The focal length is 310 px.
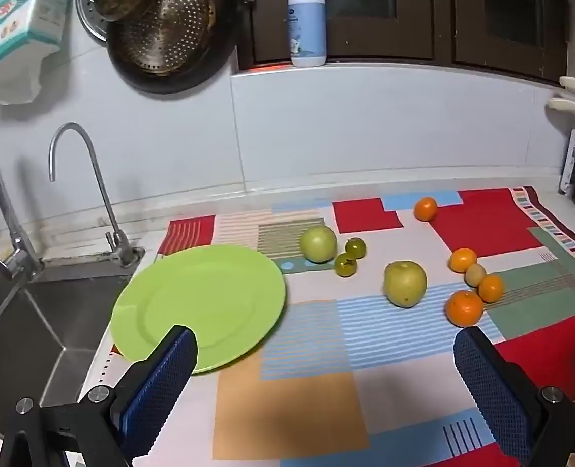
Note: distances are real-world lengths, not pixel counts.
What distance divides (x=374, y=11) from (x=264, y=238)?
0.46 m

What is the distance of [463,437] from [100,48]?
0.71 m

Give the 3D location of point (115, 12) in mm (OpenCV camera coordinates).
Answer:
(-252, -305, 307)

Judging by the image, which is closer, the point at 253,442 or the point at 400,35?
the point at 253,442

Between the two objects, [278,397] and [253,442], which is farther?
[278,397]

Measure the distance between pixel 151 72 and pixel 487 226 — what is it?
600 mm

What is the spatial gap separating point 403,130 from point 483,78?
0.20 meters

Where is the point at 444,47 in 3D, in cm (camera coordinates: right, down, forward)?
(29.4, -37.0, 47.6)

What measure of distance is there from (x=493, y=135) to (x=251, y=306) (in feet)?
1.80

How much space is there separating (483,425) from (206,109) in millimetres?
557

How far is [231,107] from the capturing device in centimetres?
47.9

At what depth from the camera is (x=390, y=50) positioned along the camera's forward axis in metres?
0.49

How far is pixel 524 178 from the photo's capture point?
529 mm

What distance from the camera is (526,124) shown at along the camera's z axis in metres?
0.48

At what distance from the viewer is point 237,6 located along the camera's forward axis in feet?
1.26

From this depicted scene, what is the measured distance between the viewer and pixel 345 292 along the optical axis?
365 mm

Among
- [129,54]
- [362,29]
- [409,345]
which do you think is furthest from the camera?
[362,29]

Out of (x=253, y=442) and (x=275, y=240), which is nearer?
(x=253, y=442)

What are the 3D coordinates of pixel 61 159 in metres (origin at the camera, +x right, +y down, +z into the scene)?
(-0.464, -0.148, 0.500)

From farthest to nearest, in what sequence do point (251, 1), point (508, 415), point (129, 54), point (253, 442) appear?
point (251, 1)
point (129, 54)
point (253, 442)
point (508, 415)

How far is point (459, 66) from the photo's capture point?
0.49 m

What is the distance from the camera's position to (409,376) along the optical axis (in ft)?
0.83

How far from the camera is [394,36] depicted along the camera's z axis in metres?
0.47
